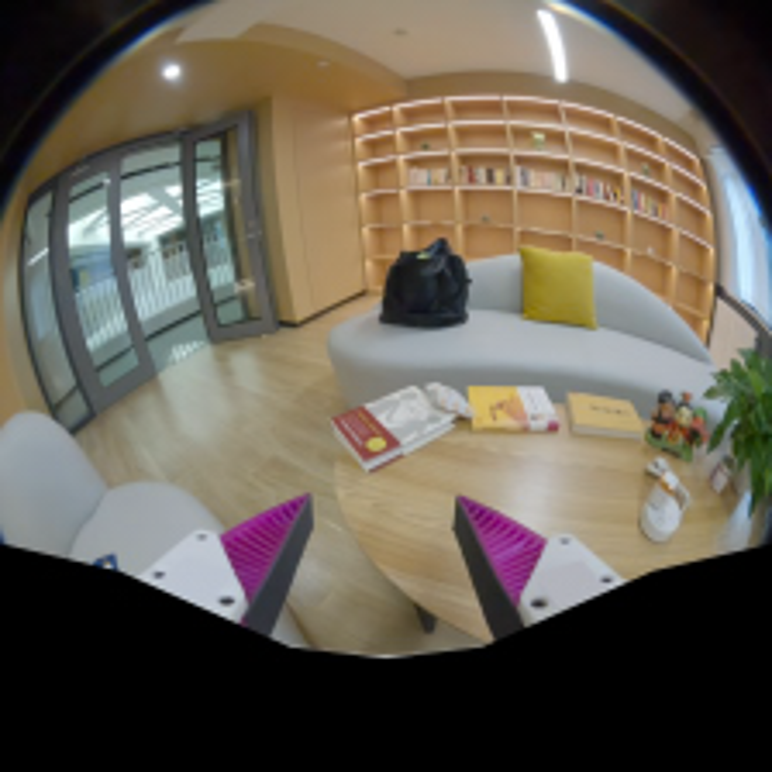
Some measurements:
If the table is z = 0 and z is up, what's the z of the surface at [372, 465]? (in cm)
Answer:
1.5 cm
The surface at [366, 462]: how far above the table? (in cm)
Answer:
2.6 cm
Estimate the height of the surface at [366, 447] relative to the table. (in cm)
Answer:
3.3 cm
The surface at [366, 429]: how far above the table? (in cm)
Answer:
3.7 cm
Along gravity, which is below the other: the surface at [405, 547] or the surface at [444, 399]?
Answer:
The surface at [405, 547]
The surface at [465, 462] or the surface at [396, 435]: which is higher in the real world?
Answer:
The surface at [396, 435]
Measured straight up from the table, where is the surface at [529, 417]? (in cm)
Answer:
2.0 cm
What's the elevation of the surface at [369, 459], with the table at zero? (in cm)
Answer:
2.9 cm
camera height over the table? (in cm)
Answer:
41.3 cm
